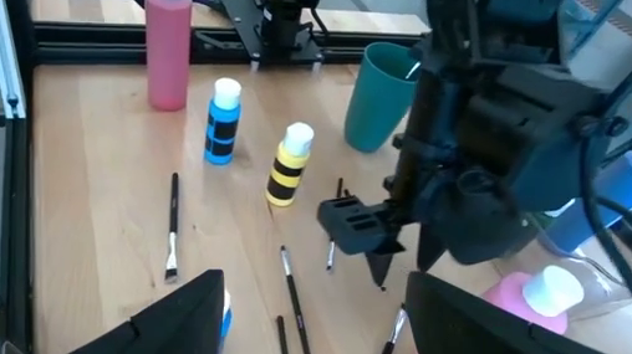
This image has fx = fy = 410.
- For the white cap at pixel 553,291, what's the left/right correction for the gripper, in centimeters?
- Right by 16 cm
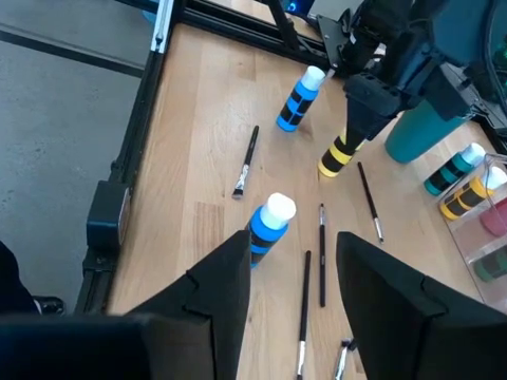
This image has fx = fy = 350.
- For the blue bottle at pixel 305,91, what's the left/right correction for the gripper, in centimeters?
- Right by 4 cm
